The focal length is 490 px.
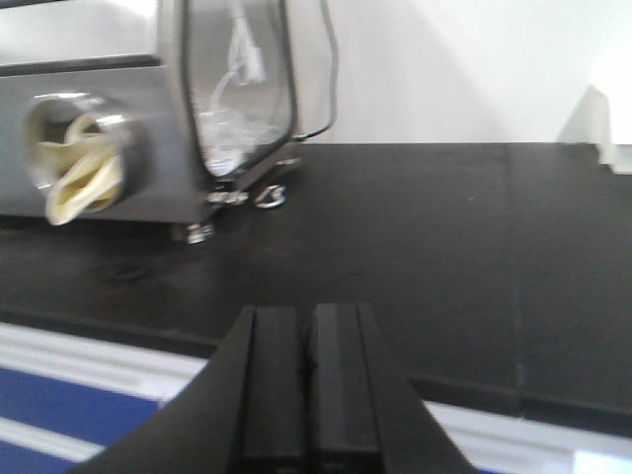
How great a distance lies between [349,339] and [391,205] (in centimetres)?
63.4

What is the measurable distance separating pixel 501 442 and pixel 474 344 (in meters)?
0.077

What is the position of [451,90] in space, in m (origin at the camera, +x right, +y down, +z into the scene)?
(0.296, -0.250, 1.001)

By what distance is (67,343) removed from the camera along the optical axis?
1.745 feet

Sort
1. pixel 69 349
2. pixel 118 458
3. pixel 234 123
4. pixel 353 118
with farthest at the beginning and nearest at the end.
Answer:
pixel 353 118
pixel 234 123
pixel 69 349
pixel 118 458

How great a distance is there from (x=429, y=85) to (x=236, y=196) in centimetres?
54.6

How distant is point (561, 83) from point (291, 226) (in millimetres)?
614

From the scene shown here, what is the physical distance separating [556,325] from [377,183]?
42.9 cm

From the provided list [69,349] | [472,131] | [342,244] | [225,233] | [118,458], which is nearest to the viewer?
[118,458]

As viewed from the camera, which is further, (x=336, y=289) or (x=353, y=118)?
(x=353, y=118)

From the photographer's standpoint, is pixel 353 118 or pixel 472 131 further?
pixel 353 118

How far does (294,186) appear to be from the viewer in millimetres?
849

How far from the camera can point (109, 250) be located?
67.5 centimetres

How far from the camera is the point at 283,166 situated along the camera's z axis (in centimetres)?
94.8

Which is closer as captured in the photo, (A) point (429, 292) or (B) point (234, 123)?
(A) point (429, 292)

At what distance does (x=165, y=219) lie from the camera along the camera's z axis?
2.139ft

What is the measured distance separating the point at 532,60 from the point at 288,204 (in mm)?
554

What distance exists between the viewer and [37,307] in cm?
55.0

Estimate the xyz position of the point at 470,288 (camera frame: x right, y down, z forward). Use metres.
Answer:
(0.167, 0.078, 0.499)

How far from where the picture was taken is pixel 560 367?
0.384m

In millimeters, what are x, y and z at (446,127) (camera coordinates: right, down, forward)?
(296, -179, 1036)

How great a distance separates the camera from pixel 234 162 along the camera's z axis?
0.778 metres

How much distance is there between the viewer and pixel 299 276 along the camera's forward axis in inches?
21.85
